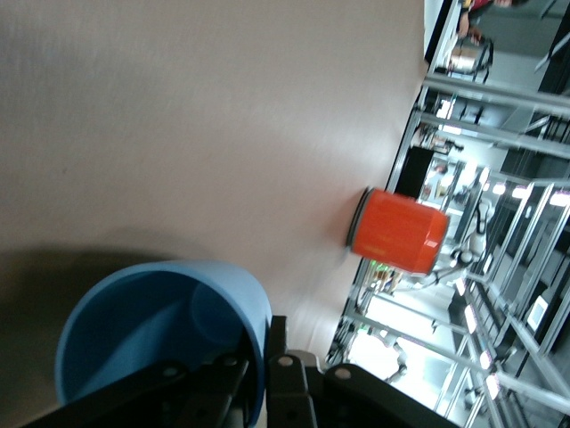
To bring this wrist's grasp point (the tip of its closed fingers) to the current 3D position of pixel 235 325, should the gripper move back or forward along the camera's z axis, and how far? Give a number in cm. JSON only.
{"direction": "forward", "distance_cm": 5.7}

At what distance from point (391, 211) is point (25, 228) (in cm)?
77.1

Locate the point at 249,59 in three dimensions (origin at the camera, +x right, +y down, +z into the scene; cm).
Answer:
(-2.4, -10.0, 21.7)

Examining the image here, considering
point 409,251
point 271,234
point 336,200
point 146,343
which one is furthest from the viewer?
point 409,251

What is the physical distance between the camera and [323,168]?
1.492ft

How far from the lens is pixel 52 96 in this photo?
116 millimetres

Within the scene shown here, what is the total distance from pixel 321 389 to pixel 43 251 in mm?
115

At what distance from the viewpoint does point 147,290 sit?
0.174 meters

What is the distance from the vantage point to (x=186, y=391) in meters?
0.111

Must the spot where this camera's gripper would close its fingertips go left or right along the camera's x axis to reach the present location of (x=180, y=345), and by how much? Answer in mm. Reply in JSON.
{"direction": "left", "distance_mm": 52}

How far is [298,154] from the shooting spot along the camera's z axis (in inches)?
13.91

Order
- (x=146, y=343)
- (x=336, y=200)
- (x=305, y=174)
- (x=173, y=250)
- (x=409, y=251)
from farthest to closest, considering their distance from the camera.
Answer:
(x=409, y=251), (x=336, y=200), (x=305, y=174), (x=173, y=250), (x=146, y=343)

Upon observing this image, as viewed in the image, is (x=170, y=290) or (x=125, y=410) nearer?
(x=125, y=410)

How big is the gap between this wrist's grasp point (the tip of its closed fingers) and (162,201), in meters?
0.093

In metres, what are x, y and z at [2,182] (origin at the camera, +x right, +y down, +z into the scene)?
(-0.092, -0.011, 0.110)

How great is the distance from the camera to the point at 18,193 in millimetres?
115

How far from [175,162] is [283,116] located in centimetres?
13.4

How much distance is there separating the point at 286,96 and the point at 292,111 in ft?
0.073

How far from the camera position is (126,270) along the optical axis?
0.130m

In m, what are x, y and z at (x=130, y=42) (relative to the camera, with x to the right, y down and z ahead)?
(-0.062, -0.070, 0.136)

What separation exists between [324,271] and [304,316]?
103mm

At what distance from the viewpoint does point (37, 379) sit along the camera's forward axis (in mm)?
148

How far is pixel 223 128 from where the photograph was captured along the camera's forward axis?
216 mm

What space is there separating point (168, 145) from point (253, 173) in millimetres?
103

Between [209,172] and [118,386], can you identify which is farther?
[209,172]

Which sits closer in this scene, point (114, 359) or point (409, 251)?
point (114, 359)

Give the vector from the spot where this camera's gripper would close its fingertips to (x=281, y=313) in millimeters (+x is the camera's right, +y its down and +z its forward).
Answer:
(2, 77, 337)
